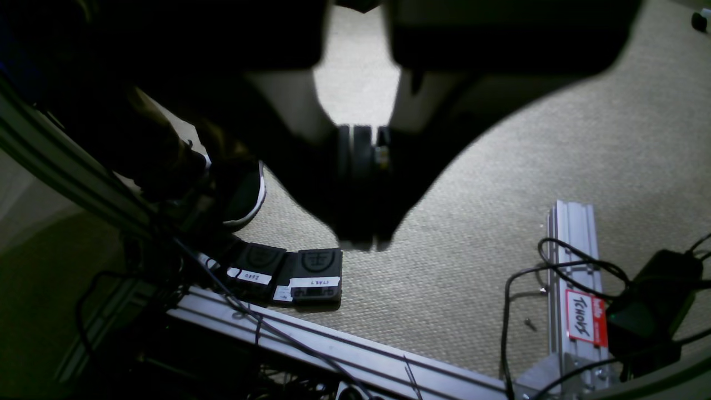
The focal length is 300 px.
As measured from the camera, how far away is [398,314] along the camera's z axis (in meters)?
0.561

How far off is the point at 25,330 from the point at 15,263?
22.6cm

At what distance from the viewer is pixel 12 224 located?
82.7cm

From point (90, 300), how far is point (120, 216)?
0.229 metres

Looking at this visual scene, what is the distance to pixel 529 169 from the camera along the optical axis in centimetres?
72.7

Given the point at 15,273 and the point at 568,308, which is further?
the point at 15,273

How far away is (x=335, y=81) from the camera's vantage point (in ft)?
3.313

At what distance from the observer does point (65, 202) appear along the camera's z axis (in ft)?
2.787

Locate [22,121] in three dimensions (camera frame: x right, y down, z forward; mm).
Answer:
(-426, -101, 374)

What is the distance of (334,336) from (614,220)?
0.626m

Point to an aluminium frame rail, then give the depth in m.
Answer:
[572, 267], 0.514 m

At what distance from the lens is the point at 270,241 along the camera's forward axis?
2.212 ft

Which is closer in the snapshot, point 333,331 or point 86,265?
point 333,331

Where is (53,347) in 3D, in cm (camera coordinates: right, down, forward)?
(-61.6, 30.1, 59.9)

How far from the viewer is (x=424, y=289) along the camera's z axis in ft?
1.908

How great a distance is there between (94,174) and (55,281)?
42.5 cm

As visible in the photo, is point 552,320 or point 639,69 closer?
point 552,320

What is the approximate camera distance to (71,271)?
0.706m
